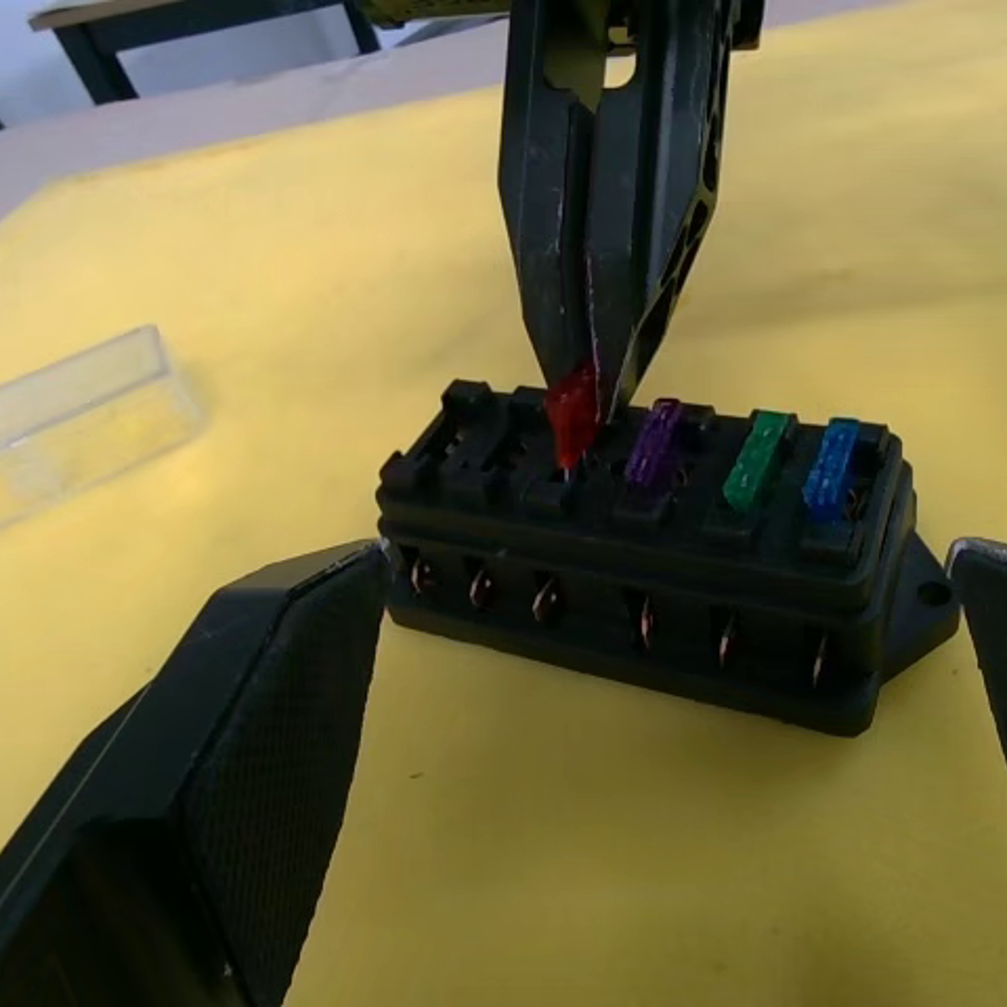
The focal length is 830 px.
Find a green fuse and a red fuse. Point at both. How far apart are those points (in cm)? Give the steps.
Green fuse: pixel (754, 470), depth ≈ 13.5 cm
Red fuse: pixel (573, 399), depth ≈ 14.6 cm
Difference in the image plane ≈ 3.2 cm
Depth difference = 14.6 - 13.5 = 1.1 cm
Straight-line distance = √(difference in the image plane² + depth difference²) = √(3.2² + 1.1²) = 3.4 cm
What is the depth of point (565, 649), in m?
0.15
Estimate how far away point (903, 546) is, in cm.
14.0
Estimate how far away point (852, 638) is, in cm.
12.6
